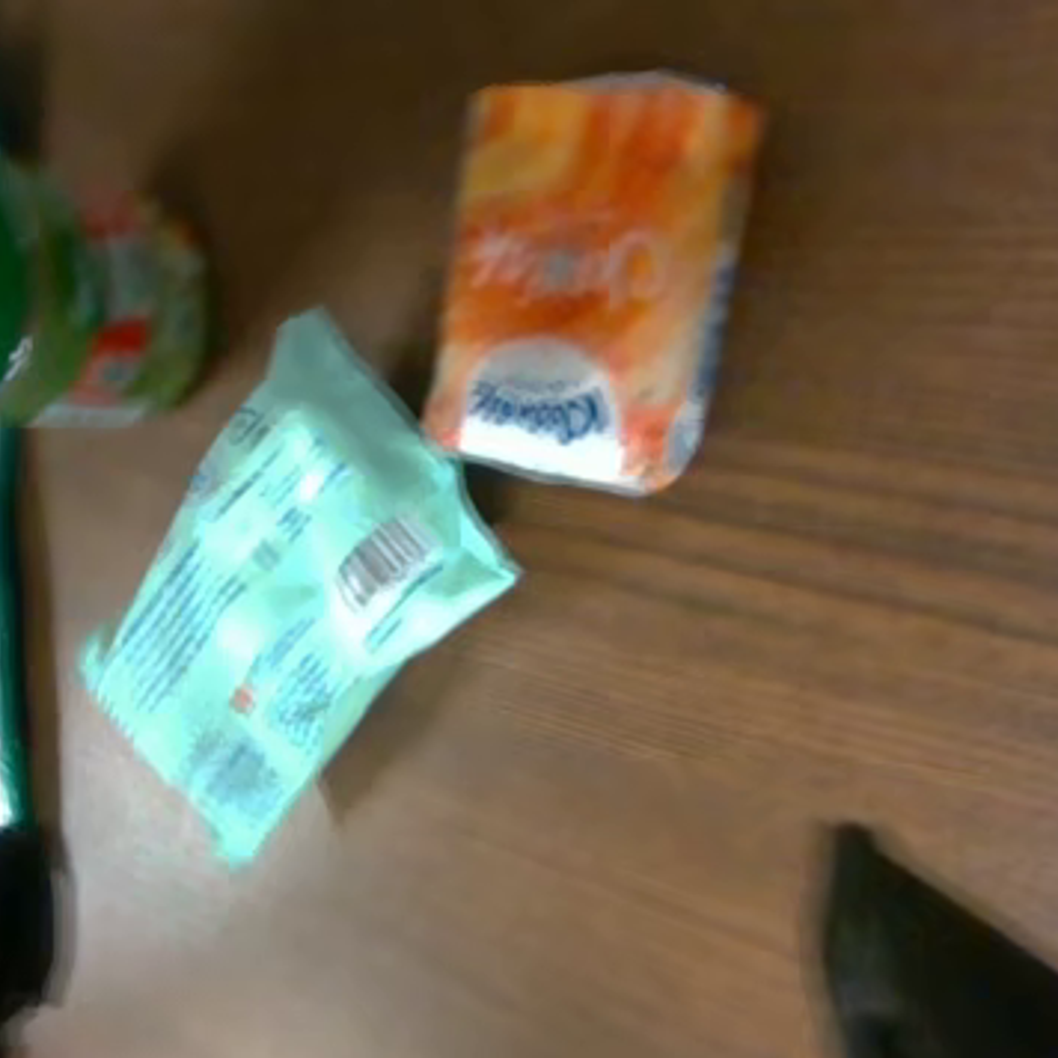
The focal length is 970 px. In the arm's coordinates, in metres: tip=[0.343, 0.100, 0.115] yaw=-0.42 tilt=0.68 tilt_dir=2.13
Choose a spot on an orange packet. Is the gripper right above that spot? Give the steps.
Orange packet: pixel (607, 158)
Going straight down, the gripper lands at: (752, 669)
Offset right in the picture ≈ -0.023 m
Offset up in the picture ≈ 0.099 m
Picture right, in the arm's axes = (cos(yaw), sin(yaw)) = (cos(-0.42), sin(-0.42)) = (0.913, -0.408)
Picture up, in the arm's axes = (-sin(yaw), cos(yaw)) = (0.408, 0.913)
Move = offset right · picture right + offset up · picture up = -0.023 · (0.913, -0.408) + 0.099 · (0.408, 0.913) = (0.019, 0.100) m
Target = tip + move = (0.343, 0.100) + (0.019, 0.100) = (0.362, 0.200) m
Distance to move = √(0.019² + 0.100²) = 0.102 m
Lined up (within 0.02 m)? 0.102 ≥ 0.02, so no
